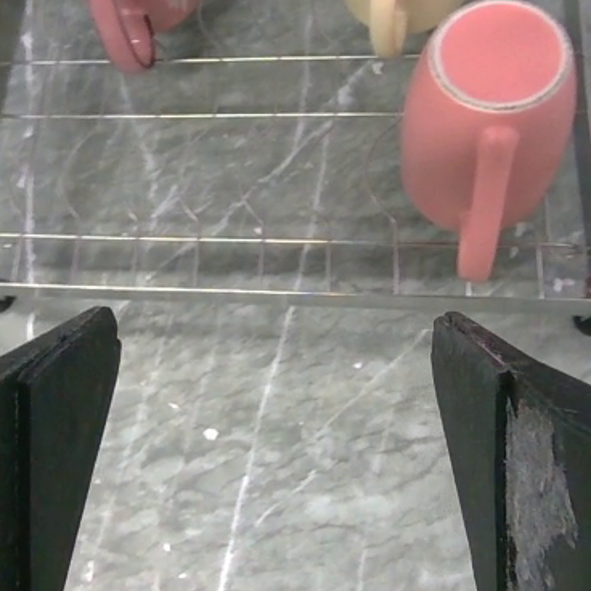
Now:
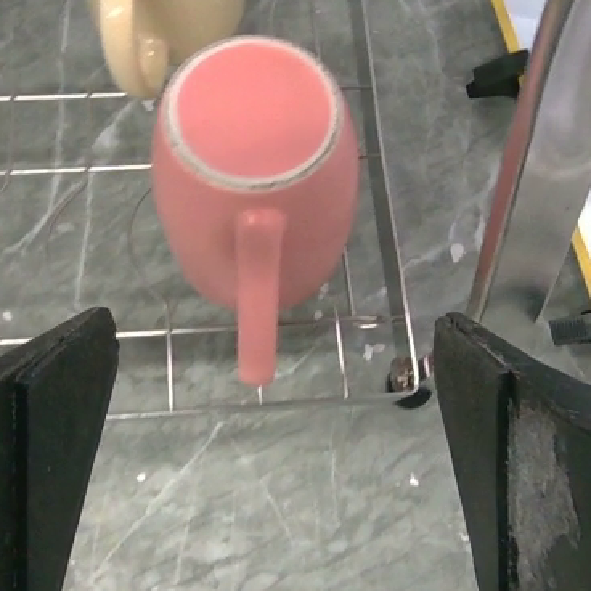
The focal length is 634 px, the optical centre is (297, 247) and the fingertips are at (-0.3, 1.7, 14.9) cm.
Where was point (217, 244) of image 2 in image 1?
[454, 163]
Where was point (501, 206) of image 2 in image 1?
out of view
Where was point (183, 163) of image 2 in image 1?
[444, 89]
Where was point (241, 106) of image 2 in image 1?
[490, 50]
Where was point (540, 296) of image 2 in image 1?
out of view
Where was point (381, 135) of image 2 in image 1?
[588, 95]
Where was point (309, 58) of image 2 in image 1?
[544, 15]
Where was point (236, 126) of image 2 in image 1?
[485, 64]
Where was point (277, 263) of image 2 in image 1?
[507, 174]
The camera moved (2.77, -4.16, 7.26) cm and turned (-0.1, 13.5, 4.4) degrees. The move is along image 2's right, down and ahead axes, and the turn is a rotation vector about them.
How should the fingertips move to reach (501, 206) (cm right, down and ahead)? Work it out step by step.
Match in image 1: out of view, so can't triangulate
Estimated depth ≈ 15.6 cm
Right of the camera = (x - centre x) * depth / focal length = (501 - 297) * 15.6 / 634 = 5.0 cm
Down from the camera = (y - centre y) * depth / focal length = (206 - 247) * 15.6 / 634 = -1.0 cm
From the fingertips = (right, down, depth) - fingertips = (5.0, -1.0, 15.6) - (-0.3, 1.7, 14.9) = (5.3, -2.7, 0.7) cm
If I closed now, would that point be between the fingertips? no
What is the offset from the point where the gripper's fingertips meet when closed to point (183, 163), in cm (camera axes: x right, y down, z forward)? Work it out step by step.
Match in image 1: (444, 89)
Lens distortion: small
Without the rotation = (444, 89) rotated by (0.1, -13.5, -4.4) degrees = (280, 87)
Disparity in x = 280 - 183 = 97 px
Pixels from centre = 280 - 297 = -17 px
Depth = (focal length * move right - pixels from centre * move ahead) / disparity = (634 * 2.77 - (-17) * 7.26) / 97 = (1756.18 - (-123.42)) / 97 = 1879.6 / 97 = 19.4 cm
Right of the camera = (x - centre x) * depth / focal length = (183 - 297) * 19.4 / 634 = -3.5 cm
Down from the camera = (y - centre y) * depth / focal length = (163 - 247) * 19.4 / 634 = -2.6 cm
From the fingertips = (right, down, depth) - fingertips = (-3.5, -2.6, 19.4) - (-0.3, 1.7, 14.9) = (-3.2, -4.3, 4.5) cm
If I closed now, would that point be between the fingertips? no
